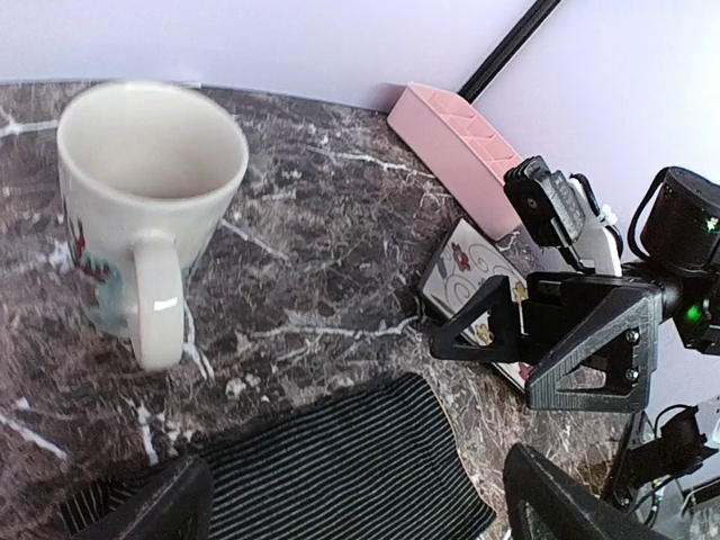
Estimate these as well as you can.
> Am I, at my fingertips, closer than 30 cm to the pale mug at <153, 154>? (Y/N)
Y
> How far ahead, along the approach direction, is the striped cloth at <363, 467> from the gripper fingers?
11.1 cm
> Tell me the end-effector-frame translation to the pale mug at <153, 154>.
11.3 cm to the left; 7.0 cm up; 13.6 cm forward
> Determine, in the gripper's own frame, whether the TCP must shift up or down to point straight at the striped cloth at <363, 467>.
down
